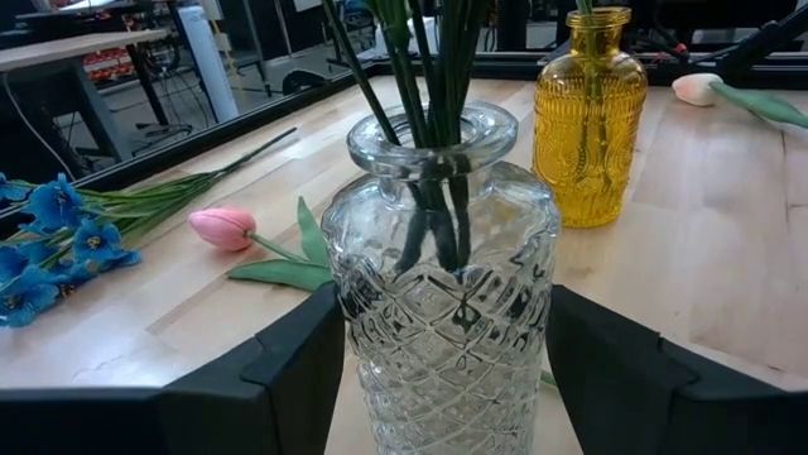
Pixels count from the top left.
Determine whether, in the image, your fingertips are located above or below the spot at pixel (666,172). below
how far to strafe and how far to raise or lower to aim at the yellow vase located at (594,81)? right: 3.8 inches / up: 2.2 inches
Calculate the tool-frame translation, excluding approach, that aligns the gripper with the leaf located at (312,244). left: 2.9 inches / down: 1.8 inches
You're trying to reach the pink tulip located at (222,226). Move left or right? left
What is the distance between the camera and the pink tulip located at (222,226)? 11.3 inches
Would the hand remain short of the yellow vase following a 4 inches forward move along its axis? yes
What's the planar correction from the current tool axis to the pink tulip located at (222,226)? left: 5.5 inches / down: 1.5 inches
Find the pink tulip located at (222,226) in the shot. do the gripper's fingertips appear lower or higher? lower
